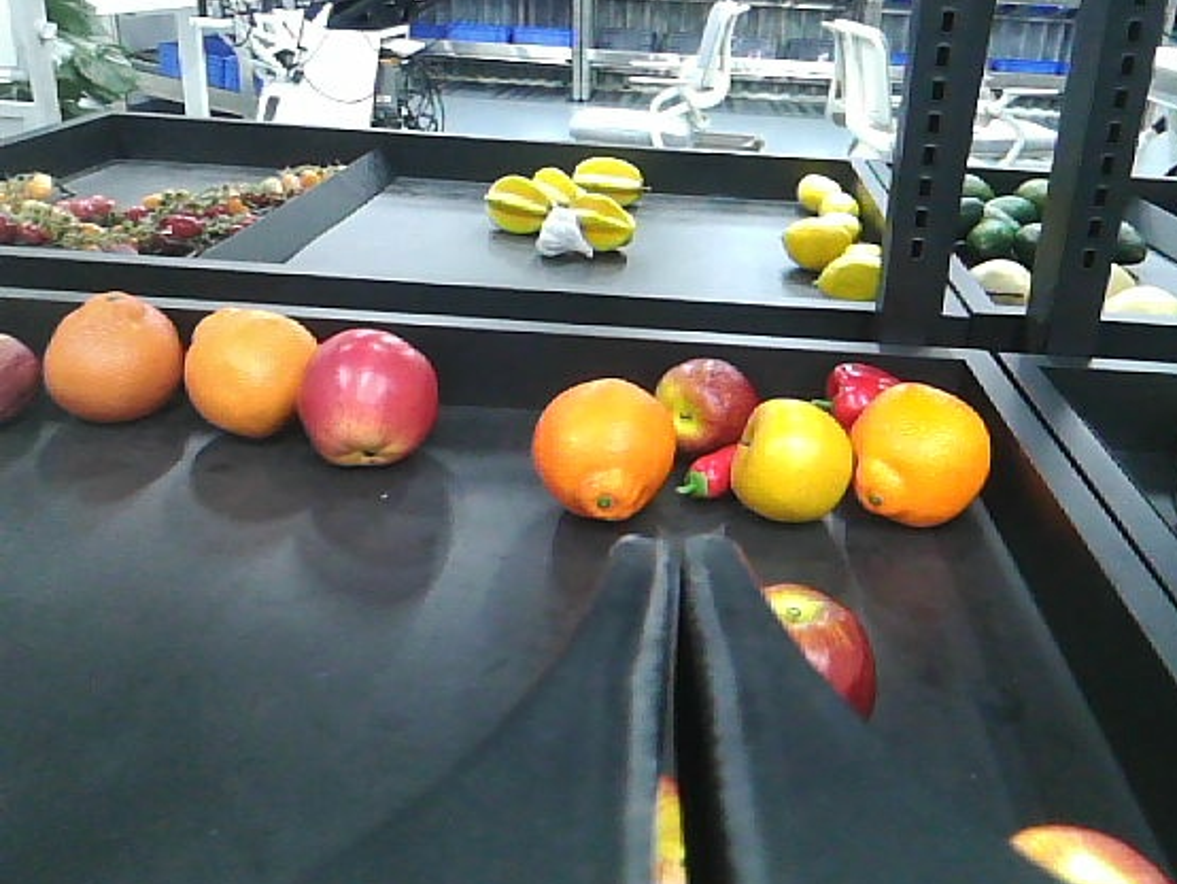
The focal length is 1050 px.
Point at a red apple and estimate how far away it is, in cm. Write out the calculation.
Pixel: (370, 387)
Edge pixels: (298, 397), (436, 397)
Apparent span = 436 - 298 = 138 px
Physical span ~ 9.3 cm
Distance from the camera = focal length * physical span / apparent span = 1050 * 9.3 / 138 = 70.8 cm
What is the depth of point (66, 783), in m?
0.47
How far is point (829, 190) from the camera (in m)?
1.51
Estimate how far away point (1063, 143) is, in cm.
83.3
